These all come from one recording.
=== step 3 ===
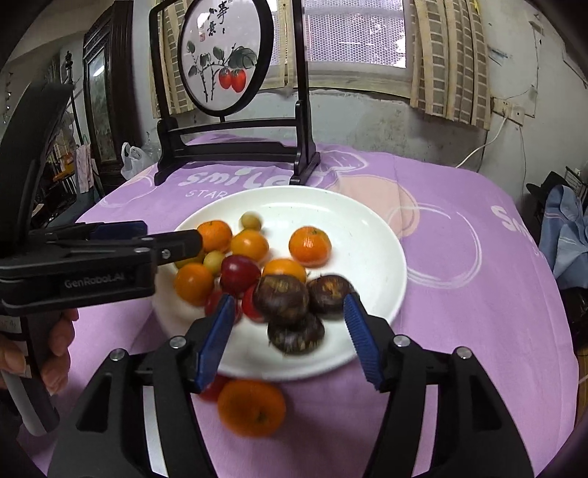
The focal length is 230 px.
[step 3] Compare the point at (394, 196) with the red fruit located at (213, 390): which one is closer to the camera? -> the red fruit located at (213, 390)
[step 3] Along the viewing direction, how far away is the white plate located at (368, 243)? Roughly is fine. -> 24 centimetres
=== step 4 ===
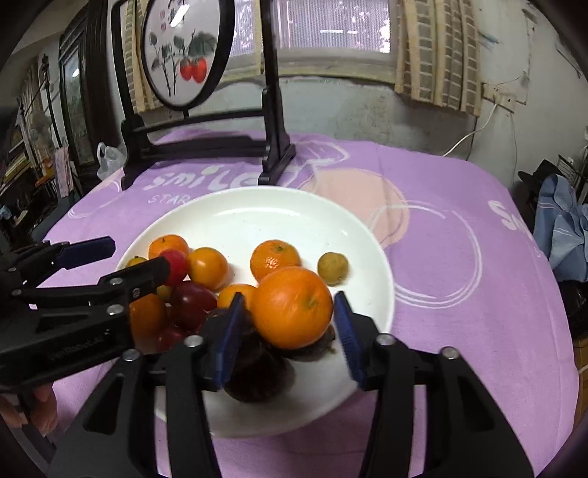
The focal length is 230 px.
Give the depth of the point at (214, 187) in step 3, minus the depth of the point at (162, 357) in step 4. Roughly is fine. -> 31 centimetres
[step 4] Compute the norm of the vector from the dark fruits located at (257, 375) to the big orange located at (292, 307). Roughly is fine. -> 6 centimetres
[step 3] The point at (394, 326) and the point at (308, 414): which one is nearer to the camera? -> the point at (308, 414)
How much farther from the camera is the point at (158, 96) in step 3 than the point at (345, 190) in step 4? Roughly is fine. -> 9 centimetres
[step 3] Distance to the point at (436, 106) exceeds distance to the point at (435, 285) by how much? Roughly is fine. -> 32 centimetres
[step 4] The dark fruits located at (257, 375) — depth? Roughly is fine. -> 12 centimetres
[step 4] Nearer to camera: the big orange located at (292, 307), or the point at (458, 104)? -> the big orange located at (292, 307)
